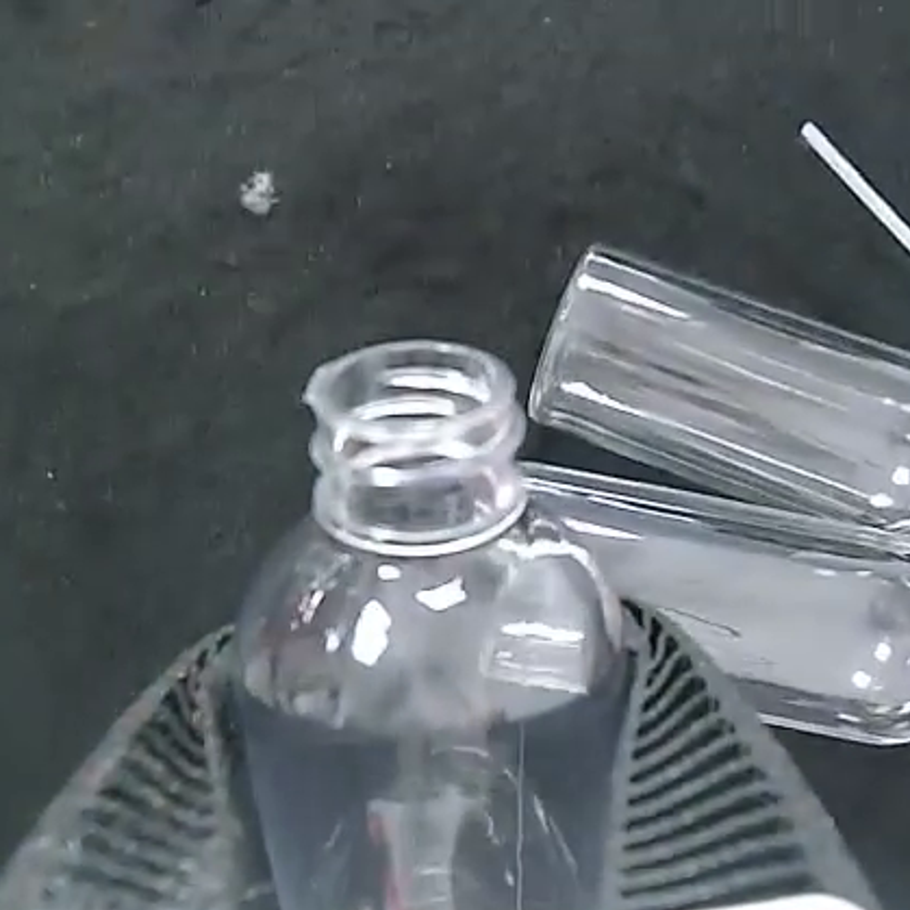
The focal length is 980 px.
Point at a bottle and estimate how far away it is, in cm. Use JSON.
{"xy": [772, 407], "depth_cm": 20.2}
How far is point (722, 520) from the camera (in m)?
0.212
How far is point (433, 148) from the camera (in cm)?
26.8
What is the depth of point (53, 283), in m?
0.252
